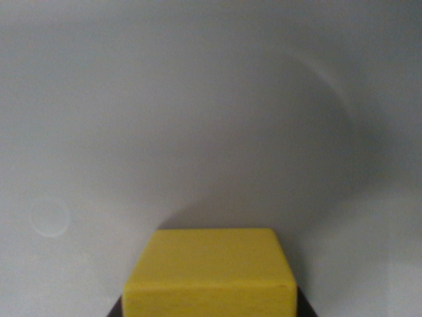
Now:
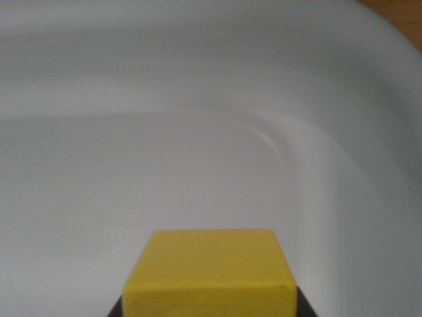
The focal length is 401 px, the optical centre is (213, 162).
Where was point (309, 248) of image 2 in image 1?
[405, 296]
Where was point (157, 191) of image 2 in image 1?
[101, 183]
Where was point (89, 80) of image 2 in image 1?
out of view
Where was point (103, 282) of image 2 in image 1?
out of view
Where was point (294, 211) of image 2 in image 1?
[377, 222]
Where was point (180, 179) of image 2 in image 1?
[148, 159]
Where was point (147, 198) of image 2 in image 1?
[81, 196]
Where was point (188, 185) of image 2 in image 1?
[163, 171]
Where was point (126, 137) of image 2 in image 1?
[34, 69]
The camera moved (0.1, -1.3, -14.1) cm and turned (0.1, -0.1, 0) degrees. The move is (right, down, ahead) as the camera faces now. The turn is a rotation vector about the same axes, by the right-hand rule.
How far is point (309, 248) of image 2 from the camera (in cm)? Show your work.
Match in image 1: (405, 296)
Lens distortion: small
Without the rotation = (405, 296) rotated by (-0.1, 0.1, 0) degrees = (406, 297)
Disparity in x = 406 - 309 = 97 px
Pixels from centre = 406 - 213 = 193 px
Depth = (focal length · move right - pixels from centre · move ahead) / disparity = (401 · 0.1 - 193 · (-14.1)) / 97 = (40.1 - (-2721.3)) / 97 = 2761.4 / 97 = 28.5 cm
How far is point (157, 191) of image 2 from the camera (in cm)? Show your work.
Match in image 1: (101, 183)
Lens distortion: small
Without the rotation = (101, 183) rotated by (-0.1, 0.1, 0) degrees = (102, 184)
Disparity in x = 102 - 157 = -55 px
Pixels from centre = 102 - 213 = -111 px
Depth = (focal length · move right - pixels from centre · move ahead) / disparity = (401 · 0.1 - (-111) · (-14.1)) / (-55) = (40.1 - 1565.1) / (-55) = -1525 / (-55) = 27.7 cm
